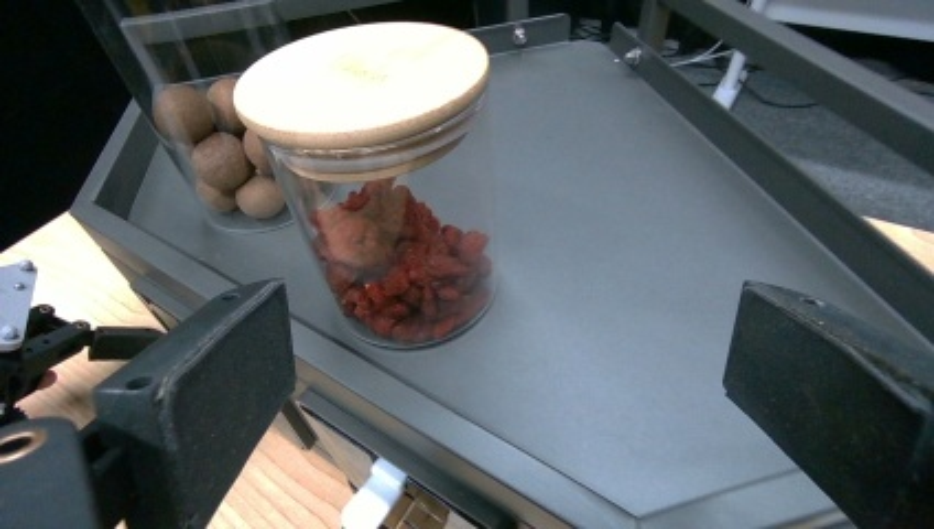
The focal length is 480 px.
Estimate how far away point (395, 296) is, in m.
0.150
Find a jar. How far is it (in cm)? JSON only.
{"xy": [183, 45], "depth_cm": 16.3}
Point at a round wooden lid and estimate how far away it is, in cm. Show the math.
Pixel: (362, 84)
Edge pixels: (237, 104), (487, 68)
Span in the image = √((487 − 237)² + (104 − 68)²) = 253 px
True span ≈ 6.3 cm
Distance = focal length × true span / span in the image = 480 × 6.3 / 253 = 12.0 cm
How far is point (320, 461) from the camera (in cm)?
27.4
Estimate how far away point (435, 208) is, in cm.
13.1
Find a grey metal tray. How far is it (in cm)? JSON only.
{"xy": [562, 417], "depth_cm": 14.6}
